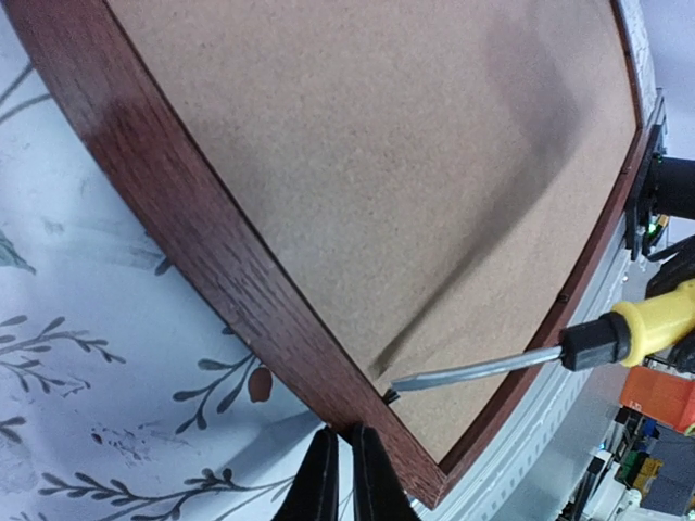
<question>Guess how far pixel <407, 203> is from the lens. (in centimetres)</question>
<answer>9.6</answer>
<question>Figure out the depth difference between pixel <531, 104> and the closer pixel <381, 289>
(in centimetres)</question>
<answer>2.9</answer>
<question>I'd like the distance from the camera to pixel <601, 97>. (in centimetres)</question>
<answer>17.4</answer>
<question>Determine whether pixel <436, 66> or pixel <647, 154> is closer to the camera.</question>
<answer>pixel <436, 66></answer>
